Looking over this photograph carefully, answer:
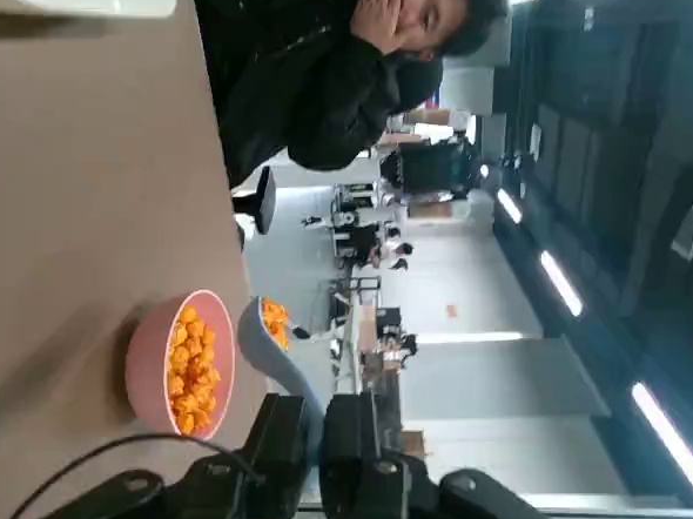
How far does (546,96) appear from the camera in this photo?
6.738 meters

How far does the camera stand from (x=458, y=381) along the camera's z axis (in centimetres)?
603.3

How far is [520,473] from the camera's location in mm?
4806

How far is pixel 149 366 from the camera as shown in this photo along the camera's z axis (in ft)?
1.136

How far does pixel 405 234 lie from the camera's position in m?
8.872

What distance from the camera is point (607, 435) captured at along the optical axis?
5.030 m

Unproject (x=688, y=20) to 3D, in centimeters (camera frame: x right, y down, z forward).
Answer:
(278.4, -194.5, 372.7)

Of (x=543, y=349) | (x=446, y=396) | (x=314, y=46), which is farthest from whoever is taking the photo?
(x=543, y=349)

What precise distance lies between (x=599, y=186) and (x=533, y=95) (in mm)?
2533

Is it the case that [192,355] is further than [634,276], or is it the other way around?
[634,276]

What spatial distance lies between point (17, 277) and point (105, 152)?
0.443 feet

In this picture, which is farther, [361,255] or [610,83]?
[361,255]

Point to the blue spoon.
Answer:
[276, 359]

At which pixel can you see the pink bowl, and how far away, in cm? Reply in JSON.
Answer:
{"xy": [162, 359], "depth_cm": 34.1}

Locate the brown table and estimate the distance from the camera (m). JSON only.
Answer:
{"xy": [75, 162], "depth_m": 0.335}

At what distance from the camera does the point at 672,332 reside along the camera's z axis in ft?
13.358

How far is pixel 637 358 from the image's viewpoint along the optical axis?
465.2cm

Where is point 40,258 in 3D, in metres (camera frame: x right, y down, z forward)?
(-0.200, 0.000, 0.296)

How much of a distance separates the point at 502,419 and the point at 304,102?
17.724 feet

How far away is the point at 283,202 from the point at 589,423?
4301mm
